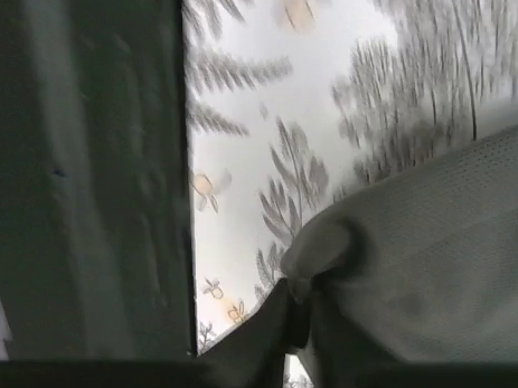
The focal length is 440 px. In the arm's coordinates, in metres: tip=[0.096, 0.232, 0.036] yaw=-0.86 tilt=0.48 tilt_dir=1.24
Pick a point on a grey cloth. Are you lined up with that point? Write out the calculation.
Grey cloth: at (510, 248)
Spot straight below the gripper: (317, 251)
Gap right in the image ≈ 0.066 m
Gap up in the image ≈ 0.016 m
Image right, in the arm's axes = (cos(yaw), sin(yaw)) = (cos(-0.86), sin(-0.86)) = (0.652, -0.758)
Image up, in the arm's axes = (-sin(yaw), cos(yaw)) = (0.758, 0.652)
Move = gap right * image right + gap up * image up = 0.066 * (0.652, -0.758) + 0.016 * (0.758, 0.652) = (0.055, -0.040) m
Target = tip + move = (0.096, 0.232) + (0.055, -0.040) = (0.151, 0.192) m
Distance to move = sqrt(0.055^2 + (-0.040)^2) = 0.068 m
Lined up (within 0.02 m)? 0.068 >= 0.02, so no
